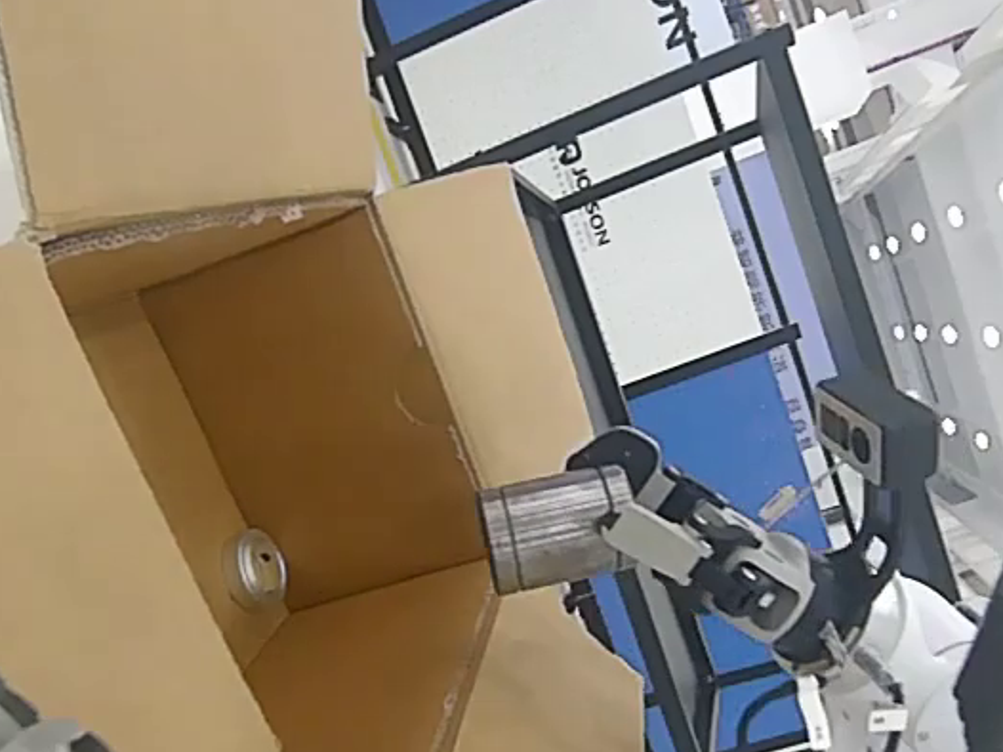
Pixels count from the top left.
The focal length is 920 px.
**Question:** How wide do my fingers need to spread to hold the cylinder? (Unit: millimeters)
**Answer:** 60 mm.

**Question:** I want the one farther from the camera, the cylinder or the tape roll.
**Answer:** The tape roll.

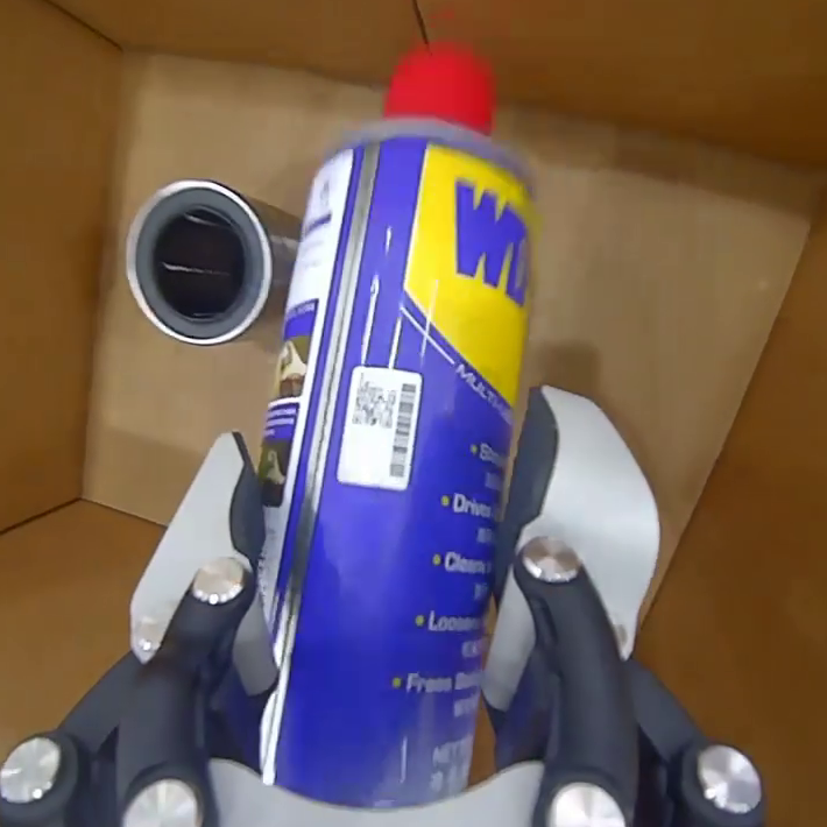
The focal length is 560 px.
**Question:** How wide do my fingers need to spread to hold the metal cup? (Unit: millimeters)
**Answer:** 48 mm.

